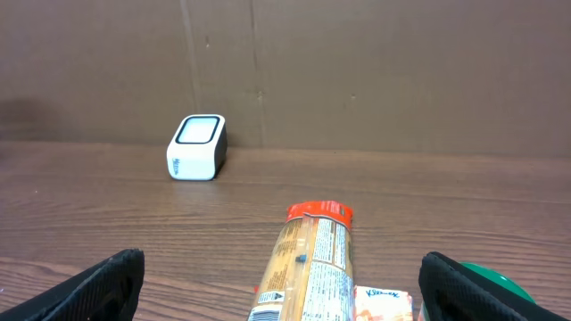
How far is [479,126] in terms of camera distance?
1.828 feet

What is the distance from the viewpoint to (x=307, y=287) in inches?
9.37

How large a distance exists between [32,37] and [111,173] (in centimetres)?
40.7

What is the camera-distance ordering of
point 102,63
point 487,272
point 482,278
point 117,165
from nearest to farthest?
point 482,278 < point 487,272 < point 117,165 < point 102,63

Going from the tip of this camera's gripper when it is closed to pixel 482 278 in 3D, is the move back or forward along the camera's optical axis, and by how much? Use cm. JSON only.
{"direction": "back", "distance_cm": 2.2}

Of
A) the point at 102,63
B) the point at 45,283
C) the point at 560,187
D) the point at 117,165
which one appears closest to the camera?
the point at 45,283

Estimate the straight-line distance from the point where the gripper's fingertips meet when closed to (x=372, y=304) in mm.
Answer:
199

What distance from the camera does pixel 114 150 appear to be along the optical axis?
26.84 inches

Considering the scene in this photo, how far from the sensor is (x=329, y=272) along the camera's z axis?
25.5 centimetres

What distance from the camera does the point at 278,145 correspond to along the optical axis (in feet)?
2.173

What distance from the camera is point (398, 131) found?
0.593 m

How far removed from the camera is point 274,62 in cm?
58.4

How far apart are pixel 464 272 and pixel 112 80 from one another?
2.548 feet

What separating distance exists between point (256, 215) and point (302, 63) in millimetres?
320

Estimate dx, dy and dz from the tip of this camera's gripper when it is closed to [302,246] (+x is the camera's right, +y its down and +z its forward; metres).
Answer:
(0.019, 0.053, 0.197)

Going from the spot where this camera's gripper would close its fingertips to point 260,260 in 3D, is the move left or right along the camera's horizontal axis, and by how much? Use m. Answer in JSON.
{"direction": "left", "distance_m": 0.026}

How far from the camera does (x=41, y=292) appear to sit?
315 mm

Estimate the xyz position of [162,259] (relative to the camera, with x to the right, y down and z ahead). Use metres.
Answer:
(-0.147, 0.123, 0.353)

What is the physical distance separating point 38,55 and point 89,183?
1.301ft

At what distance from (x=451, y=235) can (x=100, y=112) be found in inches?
31.03

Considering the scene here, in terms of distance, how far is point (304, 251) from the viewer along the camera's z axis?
0.285m

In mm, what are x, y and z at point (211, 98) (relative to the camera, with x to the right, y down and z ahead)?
(-158, -135, 644)

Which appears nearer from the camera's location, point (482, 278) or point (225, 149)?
point (482, 278)

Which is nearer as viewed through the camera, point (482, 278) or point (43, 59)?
point (482, 278)

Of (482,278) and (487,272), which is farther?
(487,272)

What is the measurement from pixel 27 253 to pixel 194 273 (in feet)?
0.762

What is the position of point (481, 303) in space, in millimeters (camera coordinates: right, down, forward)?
(46, 33, 66)
